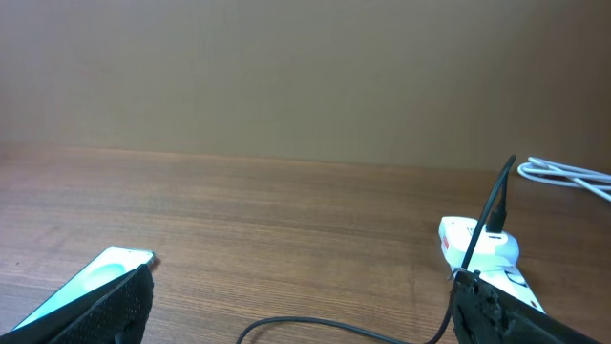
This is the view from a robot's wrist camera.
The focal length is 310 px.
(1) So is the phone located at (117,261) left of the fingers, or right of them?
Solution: The answer is left.
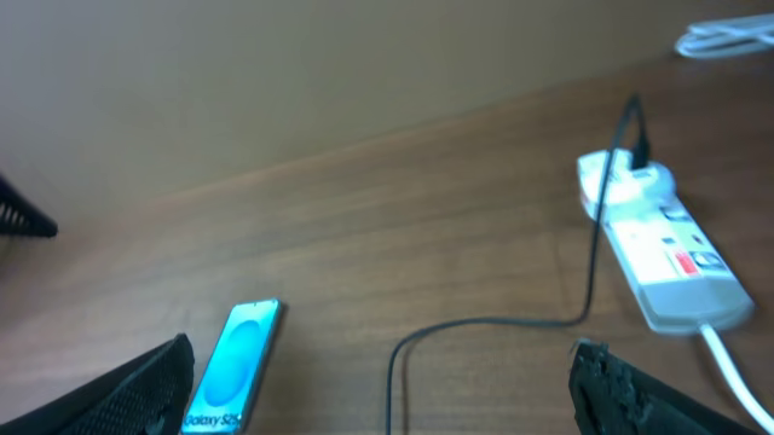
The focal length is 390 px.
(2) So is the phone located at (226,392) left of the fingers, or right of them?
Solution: The answer is left.
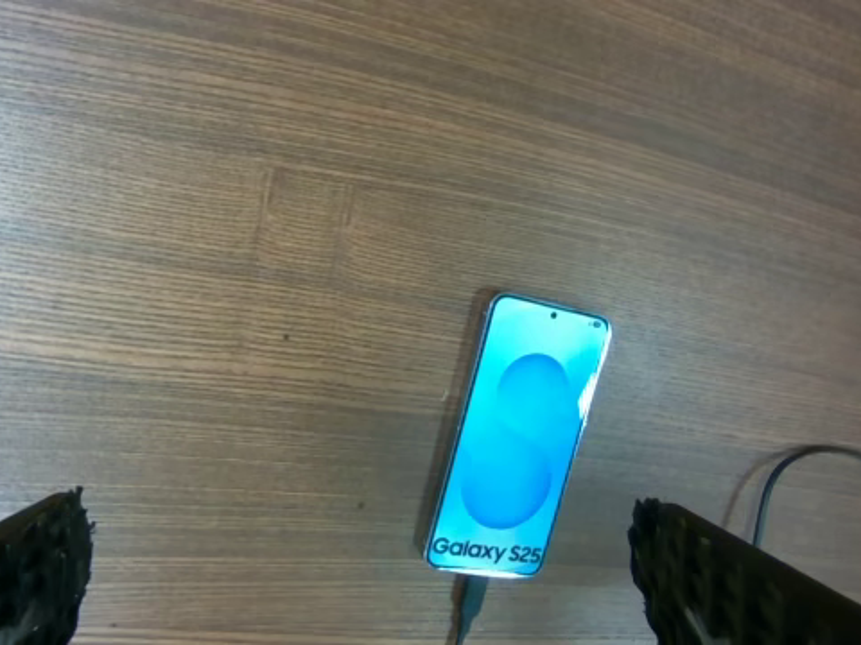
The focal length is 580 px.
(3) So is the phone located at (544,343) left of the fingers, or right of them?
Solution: The answer is right.
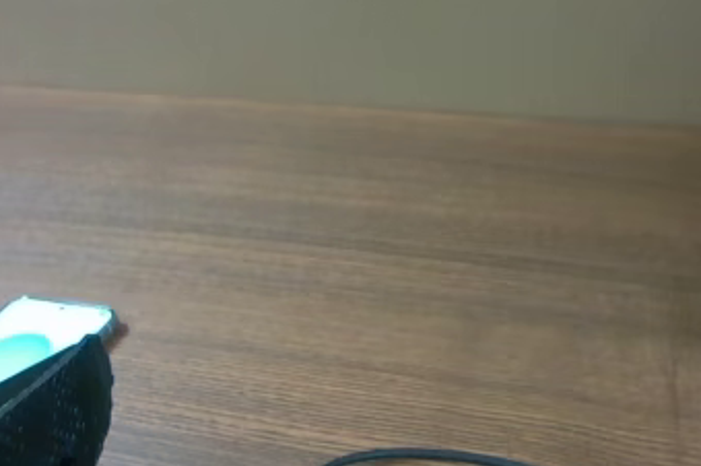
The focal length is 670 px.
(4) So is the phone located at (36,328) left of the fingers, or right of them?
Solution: The answer is left.
